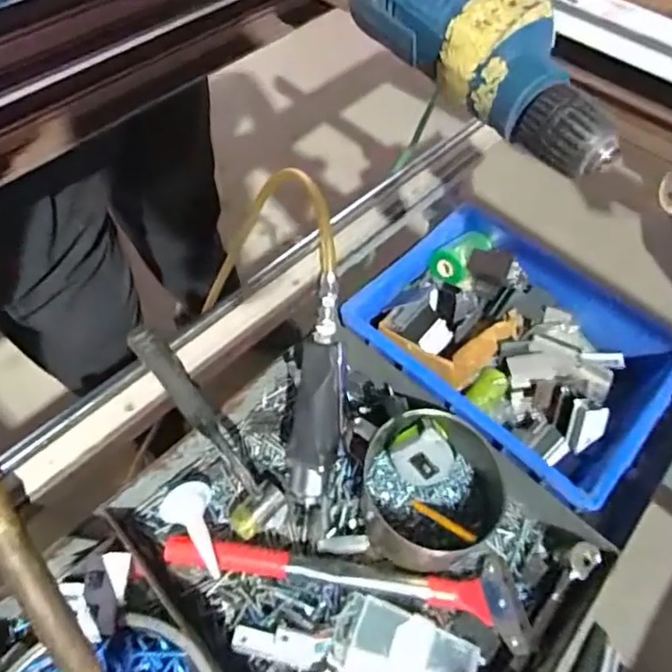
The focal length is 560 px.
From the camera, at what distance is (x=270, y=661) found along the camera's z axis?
0.562m

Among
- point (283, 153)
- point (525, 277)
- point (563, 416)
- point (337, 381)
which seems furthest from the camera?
point (283, 153)

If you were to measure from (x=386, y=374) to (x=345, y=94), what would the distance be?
1.429 m

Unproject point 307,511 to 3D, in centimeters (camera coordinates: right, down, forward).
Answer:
(-3.0, 18.9, 62.8)

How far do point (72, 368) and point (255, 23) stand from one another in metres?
0.511

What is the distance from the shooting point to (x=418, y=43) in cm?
31.3

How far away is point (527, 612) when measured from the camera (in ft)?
1.963

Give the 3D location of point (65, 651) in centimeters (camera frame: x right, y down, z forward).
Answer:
(-20.2, 23.4, 44.0)

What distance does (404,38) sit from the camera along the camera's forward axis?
320 mm

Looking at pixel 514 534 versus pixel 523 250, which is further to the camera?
pixel 523 250

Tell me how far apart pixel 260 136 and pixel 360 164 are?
0.331 metres

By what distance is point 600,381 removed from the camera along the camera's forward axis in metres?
0.702

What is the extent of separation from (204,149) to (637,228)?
132.5 centimetres

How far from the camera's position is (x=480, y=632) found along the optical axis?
58.2 cm

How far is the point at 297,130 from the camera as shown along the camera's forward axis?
5.759 ft

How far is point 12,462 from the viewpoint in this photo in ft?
1.443

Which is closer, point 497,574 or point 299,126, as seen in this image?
point 497,574

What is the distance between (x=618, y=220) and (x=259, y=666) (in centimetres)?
156.2

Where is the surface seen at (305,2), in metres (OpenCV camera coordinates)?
(-0.031, -0.338, 0.541)

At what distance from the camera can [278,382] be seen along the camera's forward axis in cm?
71.0

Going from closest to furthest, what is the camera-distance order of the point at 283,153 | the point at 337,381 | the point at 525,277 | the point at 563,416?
the point at 337,381 → the point at 563,416 → the point at 525,277 → the point at 283,153

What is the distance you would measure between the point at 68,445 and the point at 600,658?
1.023 meters

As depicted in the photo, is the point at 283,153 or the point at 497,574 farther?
the point at 283,153
